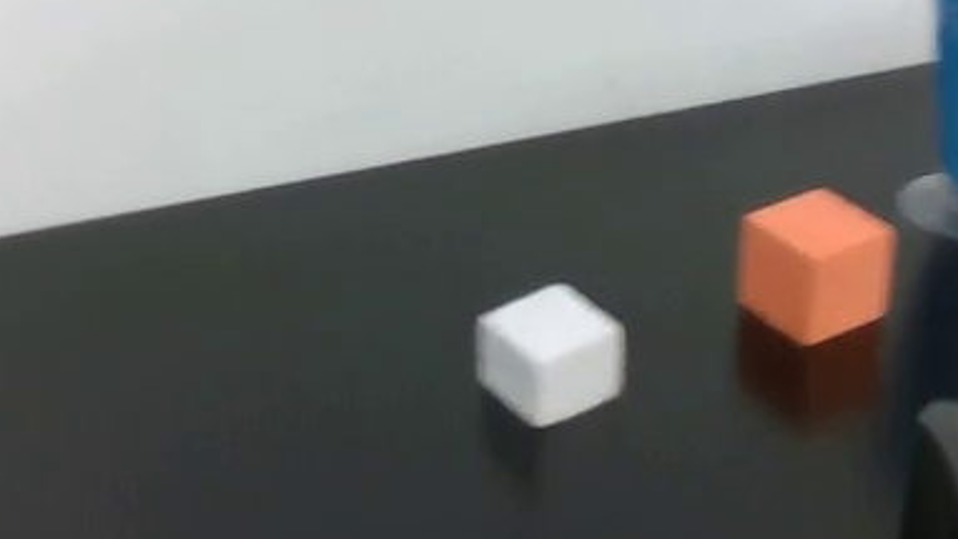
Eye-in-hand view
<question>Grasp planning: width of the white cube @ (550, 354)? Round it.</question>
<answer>About 0.05 m across.</answer>
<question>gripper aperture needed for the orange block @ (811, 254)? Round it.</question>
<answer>Roughly 0.05 m.</answer>
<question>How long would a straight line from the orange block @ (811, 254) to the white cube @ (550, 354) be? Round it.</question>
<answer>Around 0.10 m, point to point.</answer>
